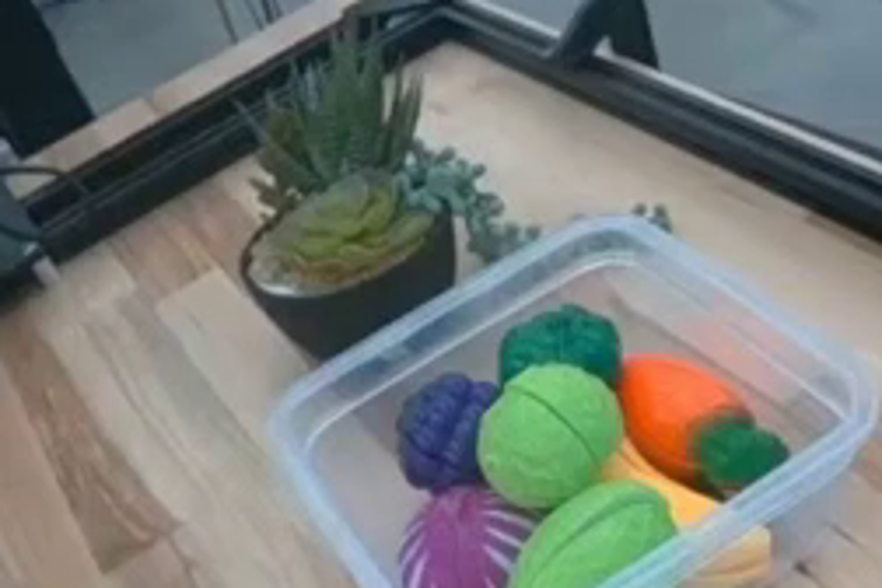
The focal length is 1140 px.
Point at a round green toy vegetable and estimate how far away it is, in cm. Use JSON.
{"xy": [572, 334], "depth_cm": 43.4}
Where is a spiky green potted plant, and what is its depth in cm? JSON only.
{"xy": [355, 257], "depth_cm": 48.9}
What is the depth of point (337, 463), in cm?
49.0
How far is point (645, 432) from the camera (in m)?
0.414
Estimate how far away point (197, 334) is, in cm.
61.0
